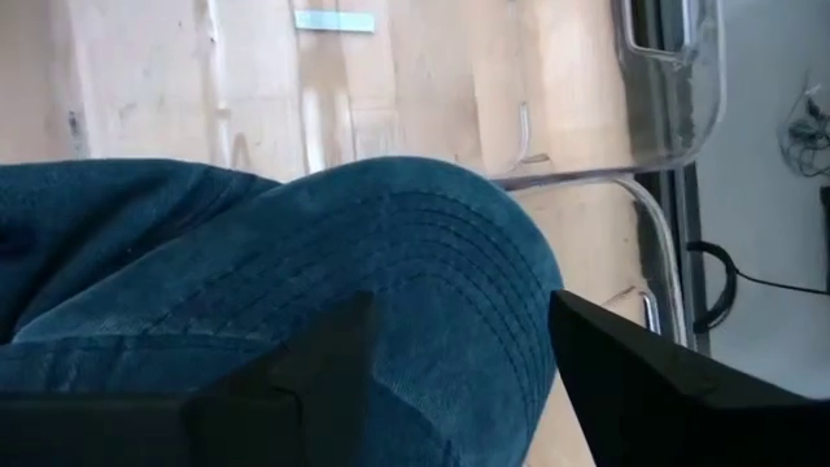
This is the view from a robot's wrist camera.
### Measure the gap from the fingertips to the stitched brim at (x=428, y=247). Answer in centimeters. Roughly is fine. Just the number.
2

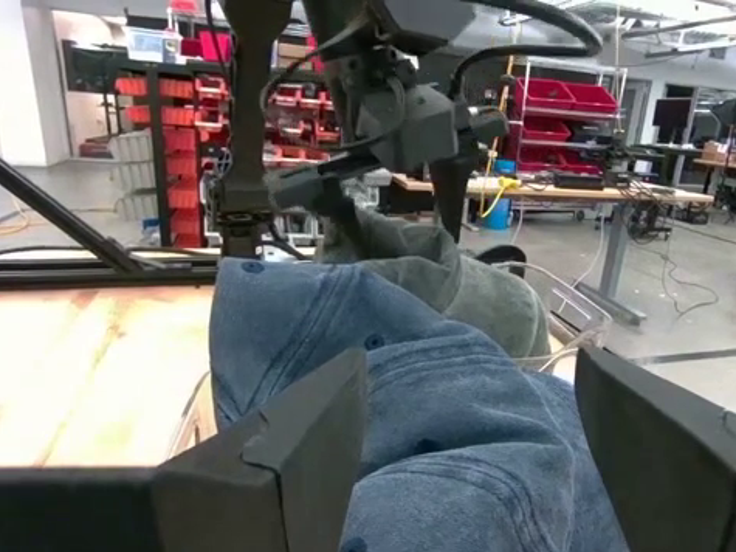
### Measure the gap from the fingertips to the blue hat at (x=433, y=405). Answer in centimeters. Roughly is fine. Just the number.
9

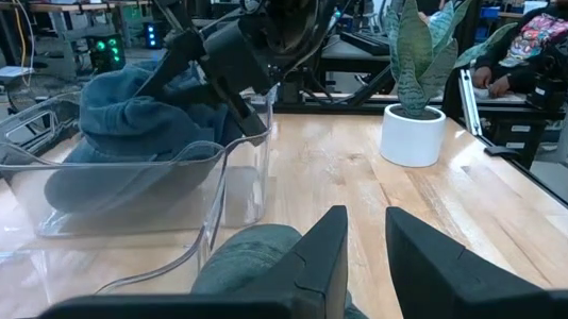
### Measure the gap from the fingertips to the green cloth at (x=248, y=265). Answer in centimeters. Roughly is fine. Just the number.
9

